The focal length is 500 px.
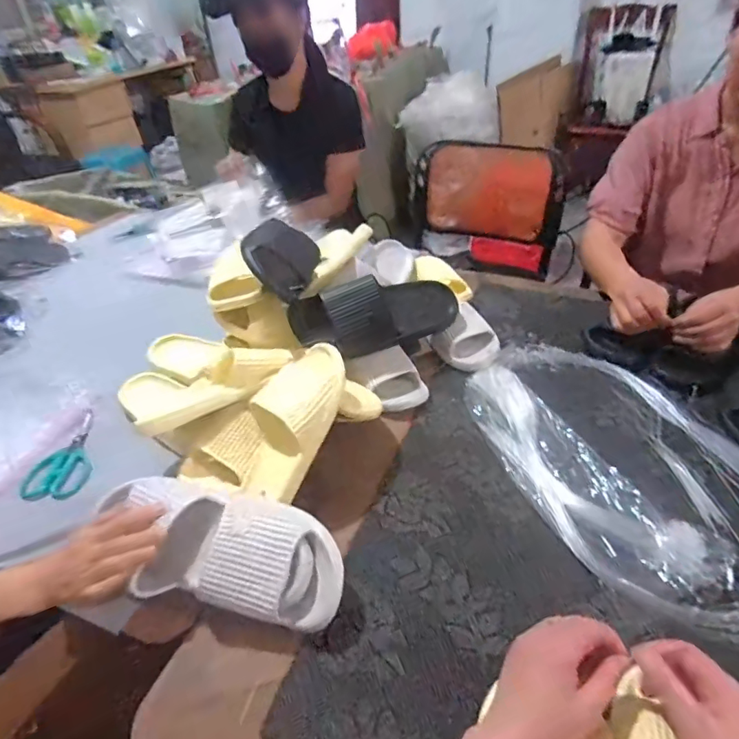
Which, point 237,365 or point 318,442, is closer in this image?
point 318,442

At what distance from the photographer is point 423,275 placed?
3.215 feet

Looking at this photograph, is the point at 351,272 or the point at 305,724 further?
the point at 351,272

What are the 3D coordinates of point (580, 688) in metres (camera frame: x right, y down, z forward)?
(0.170, 0.256, 0.404)

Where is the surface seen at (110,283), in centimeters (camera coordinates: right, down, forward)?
(-56.7, -18.9, 110.2)

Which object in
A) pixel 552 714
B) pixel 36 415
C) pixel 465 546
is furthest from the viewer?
pixel 36 415

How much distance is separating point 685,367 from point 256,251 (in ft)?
2.200

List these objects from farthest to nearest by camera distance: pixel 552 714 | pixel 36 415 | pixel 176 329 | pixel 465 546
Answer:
1. pixel 176 329
2. pixel 36 415
3. pixel 465 546
4. pixel 552 714

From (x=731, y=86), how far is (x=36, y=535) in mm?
1326

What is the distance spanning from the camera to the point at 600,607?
53.4 cm

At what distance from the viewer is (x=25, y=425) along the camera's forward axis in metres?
0.780

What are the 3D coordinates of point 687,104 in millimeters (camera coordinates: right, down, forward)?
(622, -518, 986)

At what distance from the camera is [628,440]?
72.6 cm

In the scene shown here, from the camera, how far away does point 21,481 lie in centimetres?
70.1

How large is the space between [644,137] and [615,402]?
0.618m

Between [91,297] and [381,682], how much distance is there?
0.947m

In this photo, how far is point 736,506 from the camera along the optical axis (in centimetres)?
62.5

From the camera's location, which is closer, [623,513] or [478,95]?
[623,513]

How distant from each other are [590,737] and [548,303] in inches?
31.36

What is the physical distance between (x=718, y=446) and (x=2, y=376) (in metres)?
1.134

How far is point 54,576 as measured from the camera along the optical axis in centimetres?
51.7

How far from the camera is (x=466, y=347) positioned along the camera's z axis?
847mm

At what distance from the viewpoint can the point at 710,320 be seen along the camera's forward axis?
31.47 inches
